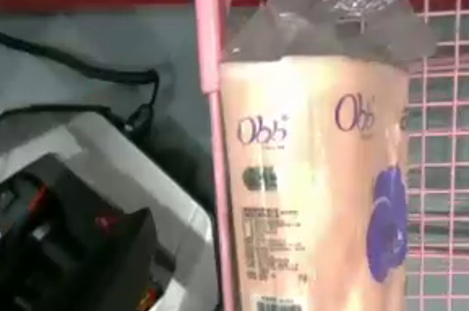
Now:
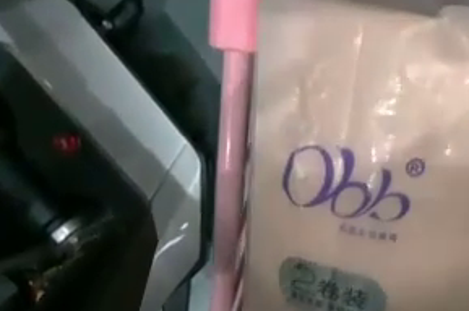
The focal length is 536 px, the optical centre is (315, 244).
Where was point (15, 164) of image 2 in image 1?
[64, 245]
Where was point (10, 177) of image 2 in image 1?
[63, 256]
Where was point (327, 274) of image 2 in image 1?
[261, 170]
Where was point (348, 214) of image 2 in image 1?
[264, 141]
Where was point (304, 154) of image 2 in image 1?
[243, 122]
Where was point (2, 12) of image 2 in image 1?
[50, 132]
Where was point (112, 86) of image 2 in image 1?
[137, 172]
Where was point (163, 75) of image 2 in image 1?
[173, 162]
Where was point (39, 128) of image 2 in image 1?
[84, 213]
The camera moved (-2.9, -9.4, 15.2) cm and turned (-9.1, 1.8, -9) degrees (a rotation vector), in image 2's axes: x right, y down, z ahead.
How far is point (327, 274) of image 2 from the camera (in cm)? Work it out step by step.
Same point in image 1: (261, 170)
Lens distortion: small
With the camera's turn undone = (261, 170) rotated by (9.1, -1.8, 9) degrees = (261, 71)
Shift in y = 71 - 274 = -203 px
Pixels from centre = 71 - 244 = -173 px
Depth = (focal length * move down - pixels from centre * move ahead) / shift = (536 * (-9.4) - (-173) * 15.2) / (-203) = (-5038.4 - (-2629.6)) / (-203) = -2408.8 / (-203) = 11.9 cm
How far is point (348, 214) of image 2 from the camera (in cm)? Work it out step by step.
Same point in image 1: (264, 141)
Lens distortion: small
With the camera's turn undone = (264, 141) rotated by (9.1, -1.8, 9) degrees = (269, 40)
Shift in y = 40 - 214 = -174 px
Pixels from centre = 40 - 244 = -204 px
Depth = (focal length * move down - pixels from centre * move ahead) / shift = (536 * (-9.4) - (-204) * 15.2) / (-174) = (-5038.4 - (-3100.8)) / (-174) = -1937.6 / (-174) = 11.1 cm
